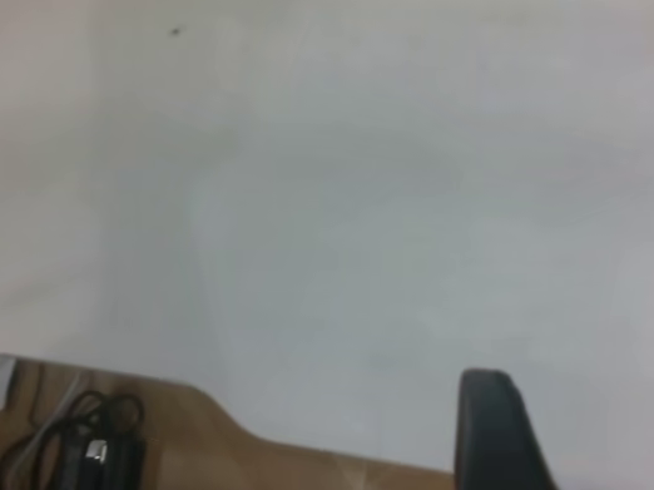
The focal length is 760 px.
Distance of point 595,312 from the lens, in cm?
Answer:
44.6 centimetres
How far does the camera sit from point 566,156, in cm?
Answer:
47.8 centimetres
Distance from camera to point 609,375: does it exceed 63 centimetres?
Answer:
No
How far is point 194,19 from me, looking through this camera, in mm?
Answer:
543 millimetres
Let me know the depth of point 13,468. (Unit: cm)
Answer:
146.6 centimetres
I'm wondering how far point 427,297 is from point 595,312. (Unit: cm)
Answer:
9.6 centimetres
